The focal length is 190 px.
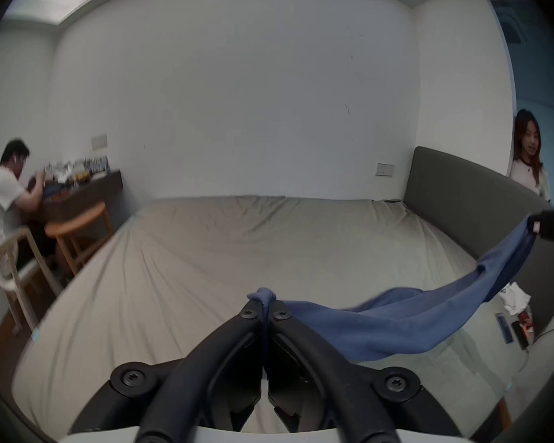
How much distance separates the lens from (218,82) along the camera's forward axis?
90.0 cm

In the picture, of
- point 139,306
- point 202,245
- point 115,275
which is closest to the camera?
point 139,306

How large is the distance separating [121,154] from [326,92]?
1465 millimetres

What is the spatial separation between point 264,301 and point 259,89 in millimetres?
1196

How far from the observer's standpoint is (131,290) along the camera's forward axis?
48.4 cm

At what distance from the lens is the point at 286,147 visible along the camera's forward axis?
3.756 ft

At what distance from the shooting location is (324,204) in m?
1.226

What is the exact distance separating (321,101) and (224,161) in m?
0.738

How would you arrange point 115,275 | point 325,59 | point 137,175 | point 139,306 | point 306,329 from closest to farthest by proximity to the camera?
point 306,329 < point 139,306 < point 115,275 < point 325,59 < point 137,175

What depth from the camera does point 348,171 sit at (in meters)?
1.265

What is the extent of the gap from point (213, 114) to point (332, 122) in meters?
0.750

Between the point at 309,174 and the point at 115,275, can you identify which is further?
the point at 309,174

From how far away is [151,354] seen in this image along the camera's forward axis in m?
0.324

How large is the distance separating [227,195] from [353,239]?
0.846 meters

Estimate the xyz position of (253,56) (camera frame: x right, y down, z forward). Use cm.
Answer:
(-13.2, -98.5, 84.8)

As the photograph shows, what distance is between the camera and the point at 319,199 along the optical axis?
1.309 m

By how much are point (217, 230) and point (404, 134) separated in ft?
4.888

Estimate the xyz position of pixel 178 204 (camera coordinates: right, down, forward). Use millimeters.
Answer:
(-629, -106, 1104)

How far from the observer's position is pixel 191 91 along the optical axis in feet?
2.955

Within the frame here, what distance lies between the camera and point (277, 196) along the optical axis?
1.292m

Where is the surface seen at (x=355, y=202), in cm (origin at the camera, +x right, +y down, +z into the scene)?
(57.4, -13.8, 131.0)

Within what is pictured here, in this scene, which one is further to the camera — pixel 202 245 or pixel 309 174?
pixel 309 174

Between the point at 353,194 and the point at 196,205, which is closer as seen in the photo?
the point at 196,205
